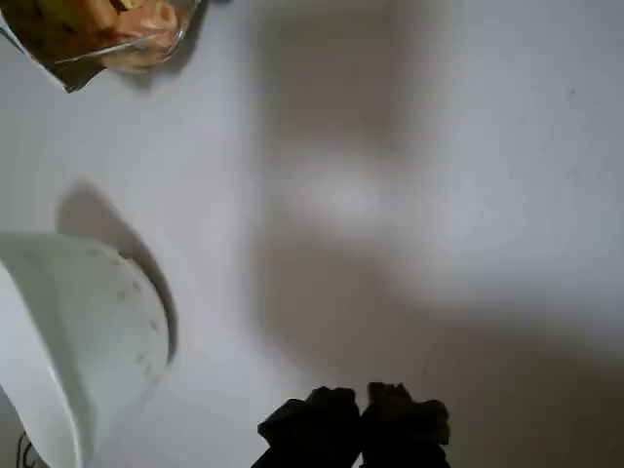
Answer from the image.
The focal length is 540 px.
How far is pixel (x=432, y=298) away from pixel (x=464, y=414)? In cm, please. approx. 4.0 centimeters
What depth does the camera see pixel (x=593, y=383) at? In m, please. approx. 0.125 meters
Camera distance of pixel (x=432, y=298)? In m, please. approx. 0.148 meters
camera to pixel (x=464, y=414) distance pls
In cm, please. approx. 15.3 centimeters
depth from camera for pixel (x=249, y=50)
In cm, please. approx. 15.9 centimeters
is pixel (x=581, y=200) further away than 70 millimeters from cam yes
